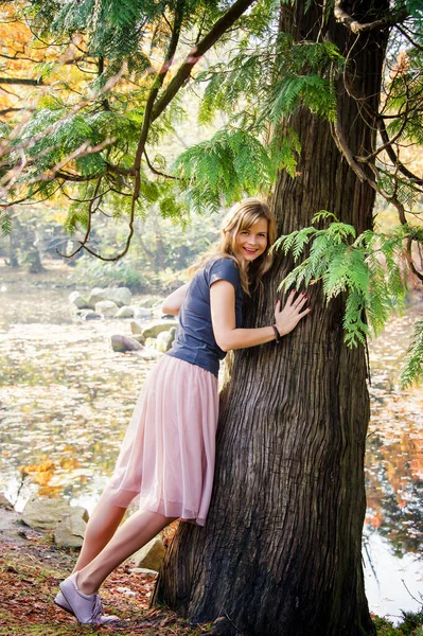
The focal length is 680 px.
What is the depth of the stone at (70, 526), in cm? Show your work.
Edge pixels: (76, 507), (66, 549)
Physical size ≈ 30.0 cm
Size in pixels = √((76 - 66)² + (549 - 507)²) = 43 px
Distance = focal length × physical size / size in pixels = 680 × 30.0 / 43 = 474.4 cm
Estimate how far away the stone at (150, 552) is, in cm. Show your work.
Edge pixels: (133, 567), (163, 543)
Physical size ≈ 27.6 cm
Size in pixels = √((163 - 133)² + (567 - 543)²) = 38 px
Distance = focal length × physical size / size in pixels = 680 × 27.6 / 38 = 493.9 cm
